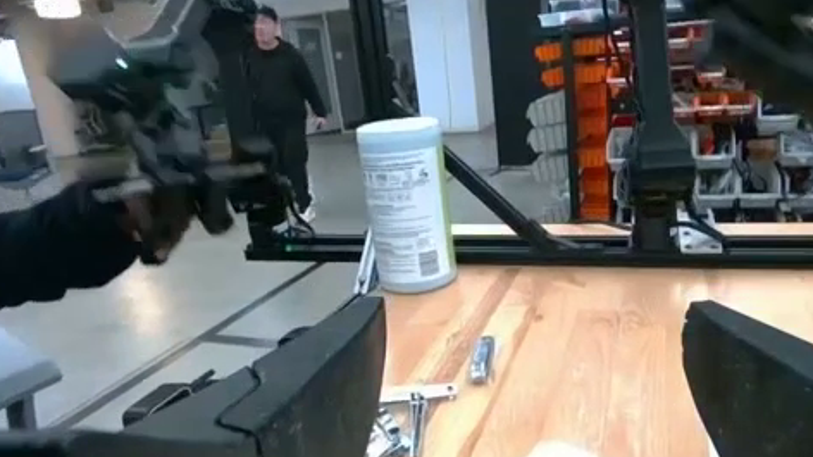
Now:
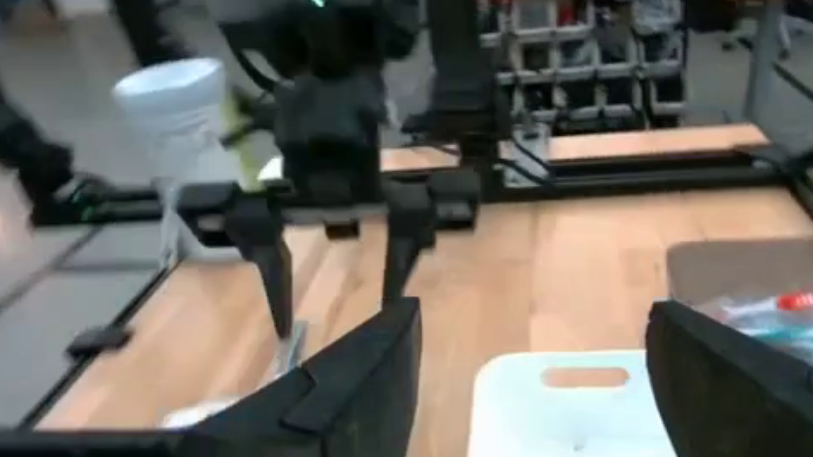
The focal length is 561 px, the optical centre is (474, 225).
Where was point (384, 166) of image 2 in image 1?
[554, 232]
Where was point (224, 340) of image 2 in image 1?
[417, 349]
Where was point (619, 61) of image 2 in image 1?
[761, 192]
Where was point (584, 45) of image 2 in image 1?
[725, 174]
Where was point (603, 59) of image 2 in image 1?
[745, 189]
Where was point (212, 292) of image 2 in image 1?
[402, 313]
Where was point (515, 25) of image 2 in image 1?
hidden
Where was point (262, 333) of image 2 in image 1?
[452, 346]
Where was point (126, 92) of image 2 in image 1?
[366, 132]
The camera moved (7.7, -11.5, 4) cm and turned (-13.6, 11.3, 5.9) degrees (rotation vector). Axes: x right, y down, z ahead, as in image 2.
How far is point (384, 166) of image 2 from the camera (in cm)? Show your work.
In image 1: (554, 232)
Lens distortion: small
Without the rotation = (554, 232) rotated by (13.6, -11.3, -5.9) degrees = (436, 94)
Shift in y = 94 - 166 = -72 px
Pixels from centre = 94 - 225 = -131 px
Depth = (focal length × move down - pixels from centre × move ahead) / shift = (561 × (-11.5) - (-131) × 4) / (-72) = (-6451.5 - (-524)) / (-72) = -5927.5 / (-72) = 82.3 cm
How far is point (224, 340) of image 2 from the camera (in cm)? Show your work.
In image 1: (417, 349)
Lens distortion: small
Without the rotation = (417, 349) rotated by (13.6, -11.3, -5.9) degrees = (311, 227)
Shift in y = 227 - 340 = -113 px
Pixels from centre = 227 - 225 = 2 px
Depth = (focal length × move down - pixels from centre × move ahead) / shift = (561 × (-11.5) - 2 × 4) / (-113) = (-6451.5 - 8) / (-113) = -6459.5 / (-113) = 57.2 cm
